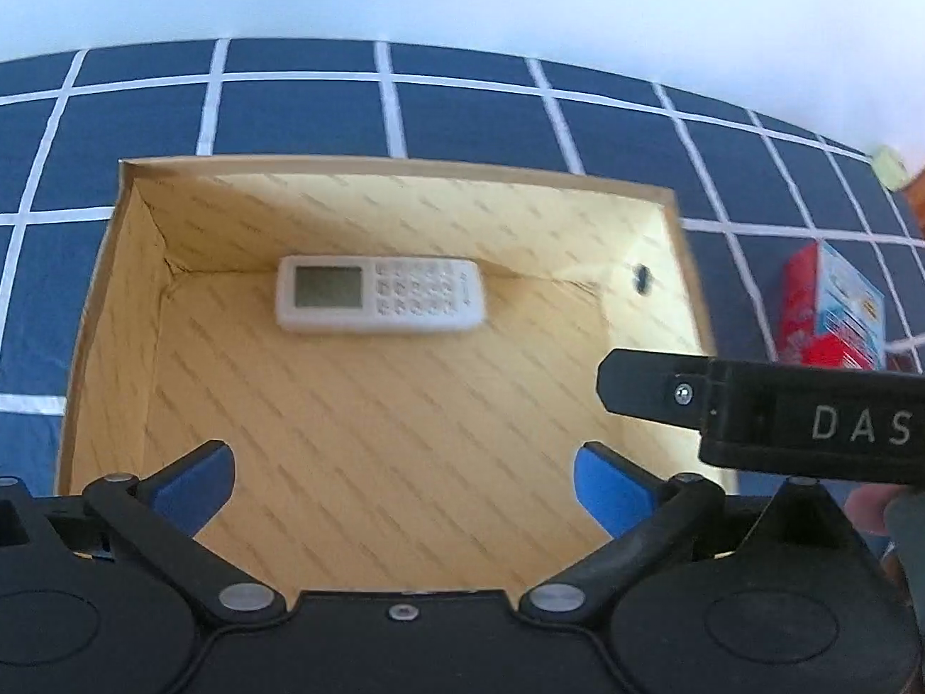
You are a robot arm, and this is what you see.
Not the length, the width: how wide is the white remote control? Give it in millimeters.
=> 49
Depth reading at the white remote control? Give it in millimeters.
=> 325
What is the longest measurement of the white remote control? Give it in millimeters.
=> 131
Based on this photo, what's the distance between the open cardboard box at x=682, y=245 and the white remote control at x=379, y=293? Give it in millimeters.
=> 185
